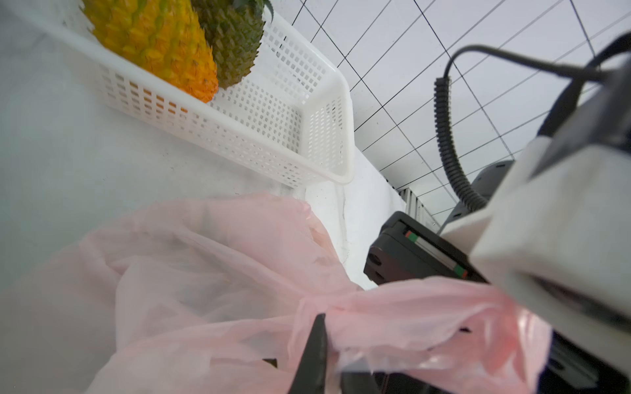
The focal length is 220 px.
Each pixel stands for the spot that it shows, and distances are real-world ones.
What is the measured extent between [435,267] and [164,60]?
0.939ft

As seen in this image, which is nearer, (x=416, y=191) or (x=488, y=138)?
(x=488, y=138)

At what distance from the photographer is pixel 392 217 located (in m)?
0.12

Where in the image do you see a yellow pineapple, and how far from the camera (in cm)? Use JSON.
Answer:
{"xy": [153, 37], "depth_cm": 20.5}

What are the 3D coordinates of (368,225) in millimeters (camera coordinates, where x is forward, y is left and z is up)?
(483, -97, -57)

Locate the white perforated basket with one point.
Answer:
(273, 137)

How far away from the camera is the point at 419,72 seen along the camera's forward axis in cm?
48.1

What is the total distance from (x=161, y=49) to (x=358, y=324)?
0.28 m

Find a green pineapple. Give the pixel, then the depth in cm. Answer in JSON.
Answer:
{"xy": [236, 44], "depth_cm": 29.4}

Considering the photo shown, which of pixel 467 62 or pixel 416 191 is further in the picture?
pixel 416 191

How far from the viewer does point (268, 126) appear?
401 millimetres

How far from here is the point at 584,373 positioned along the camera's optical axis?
0.08m

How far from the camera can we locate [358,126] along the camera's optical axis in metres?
0.60

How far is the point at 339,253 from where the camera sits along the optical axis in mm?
397

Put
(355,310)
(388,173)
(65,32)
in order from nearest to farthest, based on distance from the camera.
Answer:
1. (355,310)
2. (65,32)
3. (388,173)

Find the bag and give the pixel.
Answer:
[204, 273]

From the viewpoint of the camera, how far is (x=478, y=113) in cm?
48.6

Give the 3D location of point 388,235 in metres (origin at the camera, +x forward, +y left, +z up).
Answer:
(0.112, -0.033, -0.018)

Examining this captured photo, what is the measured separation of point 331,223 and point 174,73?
301mm

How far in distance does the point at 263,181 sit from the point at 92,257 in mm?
201

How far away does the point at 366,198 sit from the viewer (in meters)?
0.51
